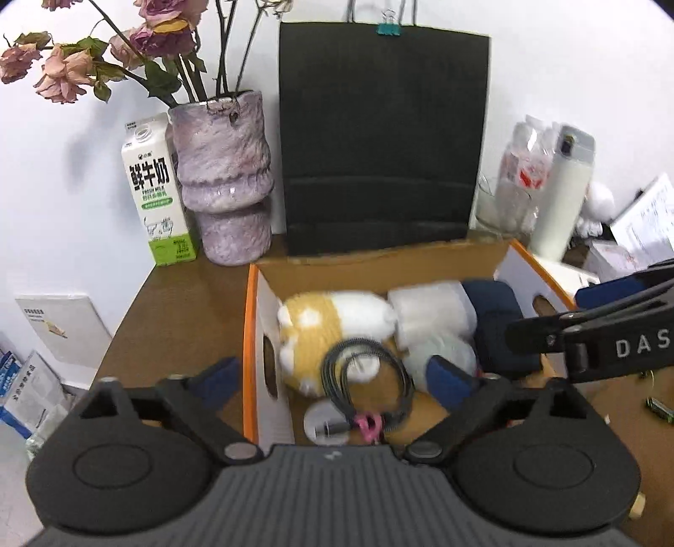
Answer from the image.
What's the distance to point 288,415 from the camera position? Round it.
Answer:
Point 288,415 sits about 25 centimeters away.
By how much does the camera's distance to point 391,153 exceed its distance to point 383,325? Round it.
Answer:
6 centimeters behind.
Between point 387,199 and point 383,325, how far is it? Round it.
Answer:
It's about 18 centimeters.
